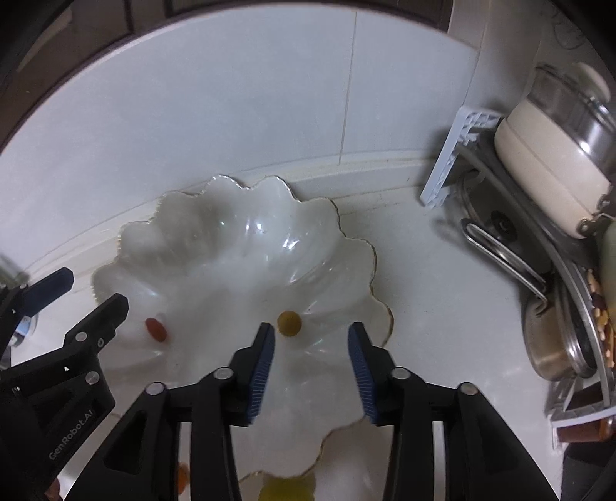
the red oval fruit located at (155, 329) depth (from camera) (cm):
20
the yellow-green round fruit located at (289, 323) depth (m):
0.21
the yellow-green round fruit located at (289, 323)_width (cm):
2
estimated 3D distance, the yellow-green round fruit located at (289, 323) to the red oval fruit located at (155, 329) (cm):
14
